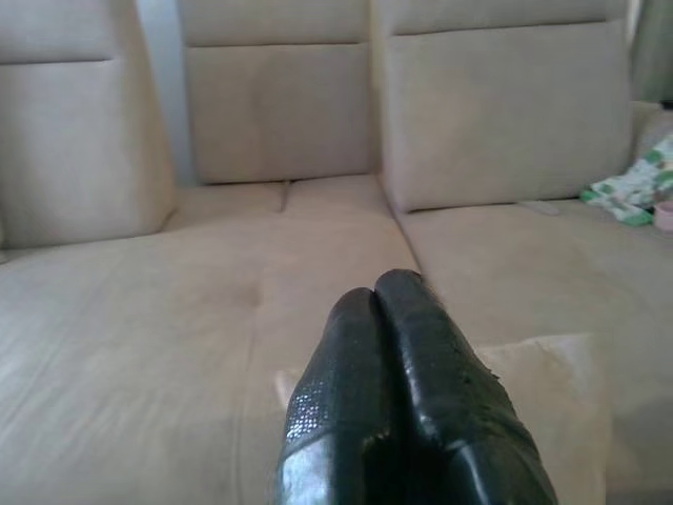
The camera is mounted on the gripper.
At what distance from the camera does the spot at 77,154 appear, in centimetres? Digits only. 89.9
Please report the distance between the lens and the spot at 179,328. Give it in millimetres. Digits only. 671
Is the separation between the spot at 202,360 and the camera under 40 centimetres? nope
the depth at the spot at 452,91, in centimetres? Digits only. 94.2
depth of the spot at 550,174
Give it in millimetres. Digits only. 981
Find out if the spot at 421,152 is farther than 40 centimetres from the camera yep
